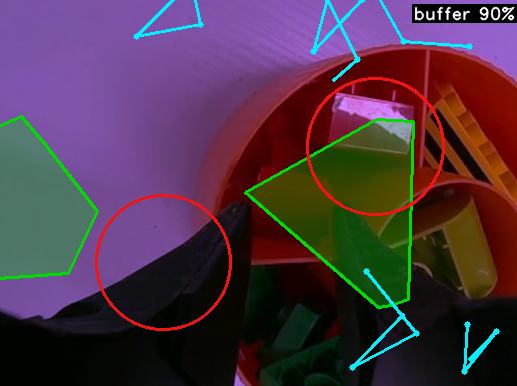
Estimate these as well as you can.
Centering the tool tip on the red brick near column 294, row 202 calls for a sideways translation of 0.2 cm right.
